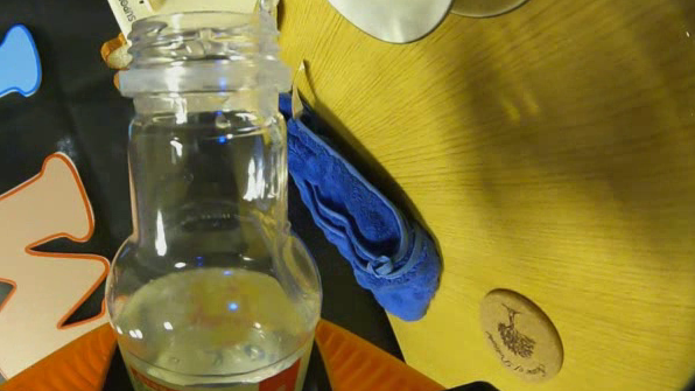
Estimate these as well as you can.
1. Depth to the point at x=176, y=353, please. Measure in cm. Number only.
8.0
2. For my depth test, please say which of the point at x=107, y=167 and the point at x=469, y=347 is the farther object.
point at x=107, y=167
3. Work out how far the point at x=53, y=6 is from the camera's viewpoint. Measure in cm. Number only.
33.6
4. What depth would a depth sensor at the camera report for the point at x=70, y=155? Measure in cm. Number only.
38.2
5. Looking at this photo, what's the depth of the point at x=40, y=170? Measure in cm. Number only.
36.7
